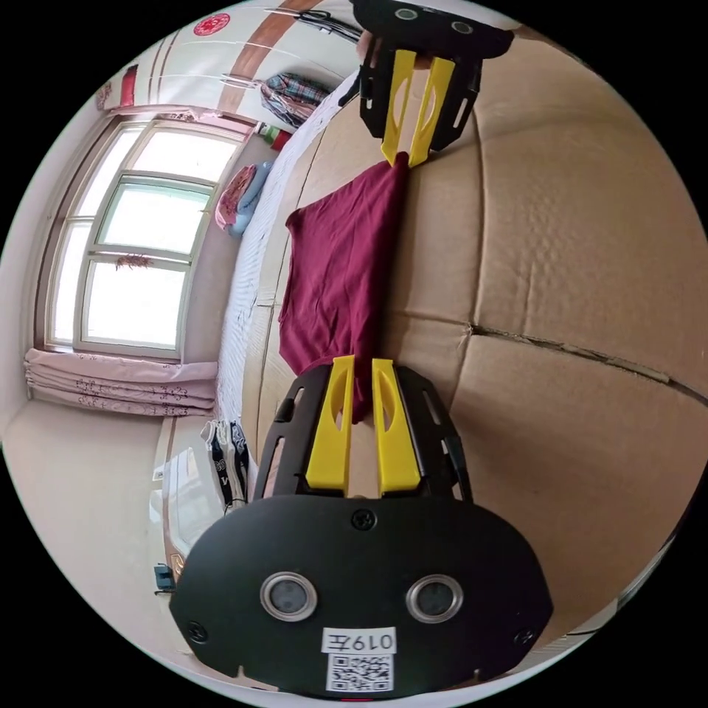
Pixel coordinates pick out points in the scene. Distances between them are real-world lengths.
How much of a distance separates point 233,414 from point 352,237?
1333mm

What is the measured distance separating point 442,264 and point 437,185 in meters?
0.10

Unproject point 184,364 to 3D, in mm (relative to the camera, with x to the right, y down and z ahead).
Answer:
(-2014, 60, 1894)

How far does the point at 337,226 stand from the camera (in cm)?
27.8

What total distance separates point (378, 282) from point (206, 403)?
264.8 centimetres

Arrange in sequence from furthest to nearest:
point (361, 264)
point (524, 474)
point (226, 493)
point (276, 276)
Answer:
point (226, 493)
point (276, 276)
point (361, 264)
point (524, 474)

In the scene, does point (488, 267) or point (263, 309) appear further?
point (263, 309)

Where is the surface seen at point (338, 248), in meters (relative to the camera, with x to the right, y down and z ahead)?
(-0.028, -0.153, 0.264)

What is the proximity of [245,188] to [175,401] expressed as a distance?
2.39 metres

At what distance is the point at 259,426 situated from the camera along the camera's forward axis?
2.035ft

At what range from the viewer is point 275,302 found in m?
0.56

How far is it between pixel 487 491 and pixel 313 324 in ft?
0.97

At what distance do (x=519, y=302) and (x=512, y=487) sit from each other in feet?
0.46

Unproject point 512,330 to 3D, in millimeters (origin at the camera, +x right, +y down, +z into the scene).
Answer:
(115, -22, 130)

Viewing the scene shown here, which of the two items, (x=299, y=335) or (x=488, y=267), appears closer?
(x=488, y=267)

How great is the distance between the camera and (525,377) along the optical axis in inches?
4.78

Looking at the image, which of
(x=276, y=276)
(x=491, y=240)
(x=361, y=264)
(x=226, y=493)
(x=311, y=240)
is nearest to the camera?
(x=491, y=240)

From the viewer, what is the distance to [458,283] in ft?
0.54

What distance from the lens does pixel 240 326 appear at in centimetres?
117.3

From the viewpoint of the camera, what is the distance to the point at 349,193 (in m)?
0.27

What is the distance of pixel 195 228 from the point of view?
186.6cm

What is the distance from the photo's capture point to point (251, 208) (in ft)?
5.01

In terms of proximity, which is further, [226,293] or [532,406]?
[226,293]
